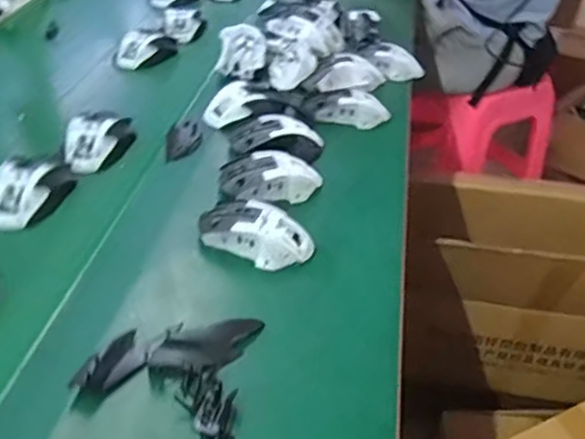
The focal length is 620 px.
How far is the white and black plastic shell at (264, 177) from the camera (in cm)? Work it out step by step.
Opposite edges: (219, 169), (323, 181)
Actual span ≈ 11.8 cm
Span in pixels = √((323 − 219)² + (181 − 169)²) = 105 px
Depth = focal length × actual span ÷ span in pixels = 620 × 11.8 ÷ 105 = 69.7 cm
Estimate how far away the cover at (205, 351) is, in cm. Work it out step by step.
Opposite edges: (149, 350), (263, 329)
Actual span ≈ 9.7 cm
Span in pixels = √((263 − 149)² + (350 − 329)²) = 116 px
Depth = focal length × actual span ÷ span in pixels = 620 × 9.7 ÷ 116 = 51.8 cm
